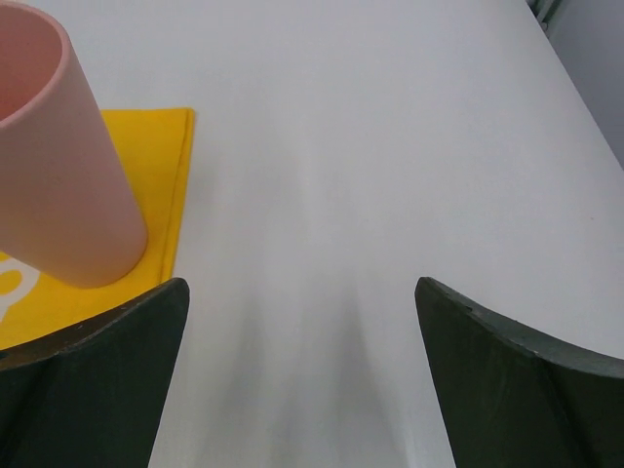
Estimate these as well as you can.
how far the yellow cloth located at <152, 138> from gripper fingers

20.6 cm

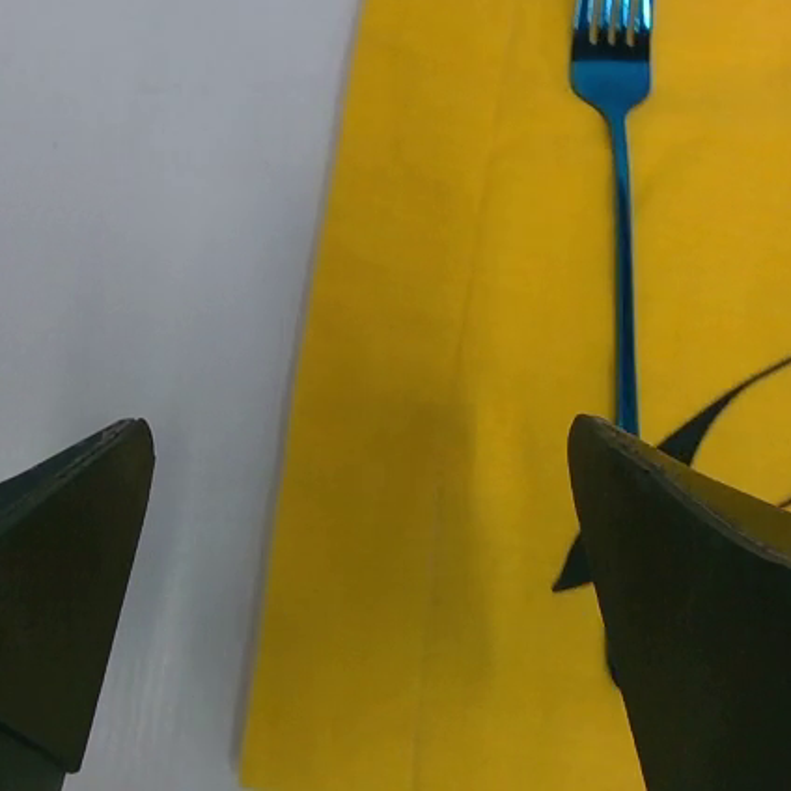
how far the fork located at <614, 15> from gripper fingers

15.2 cm

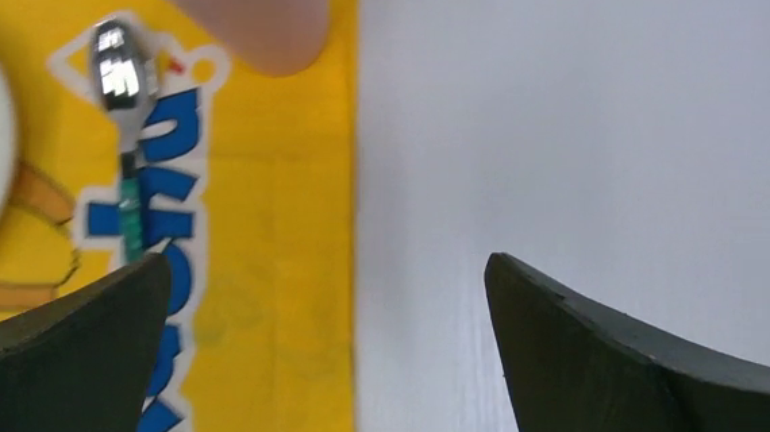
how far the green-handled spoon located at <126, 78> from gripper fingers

22.2 cm

